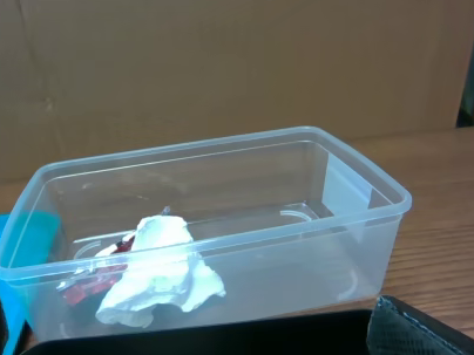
[request] Does the extended centerline of the gripper come within 5 centimetres of the white tissue? Return a boolean.
[reply] false
[request] how much further does the gripper need to advance to be level with the white tissue
Round it. Tell me briefly.
[reply] Approximately 15 centimetres.
